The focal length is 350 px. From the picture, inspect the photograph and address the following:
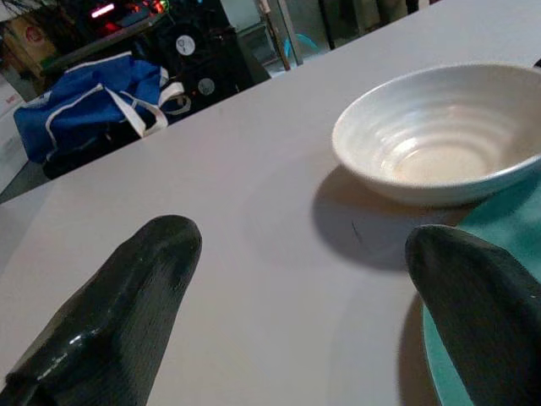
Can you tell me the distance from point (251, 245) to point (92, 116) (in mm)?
503

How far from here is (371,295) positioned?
215 millimetres

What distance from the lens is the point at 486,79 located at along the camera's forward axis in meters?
0.27

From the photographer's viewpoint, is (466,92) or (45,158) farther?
(45,158)

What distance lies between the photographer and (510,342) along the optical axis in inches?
2.48

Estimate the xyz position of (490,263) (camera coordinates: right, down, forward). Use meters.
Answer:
(0.045, 0.012, 0.070)

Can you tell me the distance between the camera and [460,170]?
10.31 inches

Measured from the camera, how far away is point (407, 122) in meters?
0.29

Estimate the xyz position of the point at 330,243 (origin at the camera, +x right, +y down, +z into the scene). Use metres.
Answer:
(0.044, 0.029, 0.260)

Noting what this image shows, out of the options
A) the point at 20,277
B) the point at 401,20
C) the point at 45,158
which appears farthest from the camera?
the point at 45,158

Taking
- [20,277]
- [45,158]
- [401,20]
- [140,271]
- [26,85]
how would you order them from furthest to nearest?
[26,85], [45,158], [401,20], [20,277], [140,271]

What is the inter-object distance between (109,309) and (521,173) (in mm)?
220

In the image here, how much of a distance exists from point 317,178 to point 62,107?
53.5cm

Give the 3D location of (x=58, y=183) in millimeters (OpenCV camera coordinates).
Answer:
(-372, -38, 591)

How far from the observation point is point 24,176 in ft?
2.42

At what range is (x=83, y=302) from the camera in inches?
2.44

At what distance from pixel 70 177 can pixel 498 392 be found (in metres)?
0.66

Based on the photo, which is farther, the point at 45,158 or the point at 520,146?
the point at 45,158

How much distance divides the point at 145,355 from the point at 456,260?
0.237 ft

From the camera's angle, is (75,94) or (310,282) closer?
(310,282)

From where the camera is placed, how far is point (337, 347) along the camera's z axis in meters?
0.20

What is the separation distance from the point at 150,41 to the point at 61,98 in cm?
28.4

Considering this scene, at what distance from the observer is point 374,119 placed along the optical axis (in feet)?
0.94
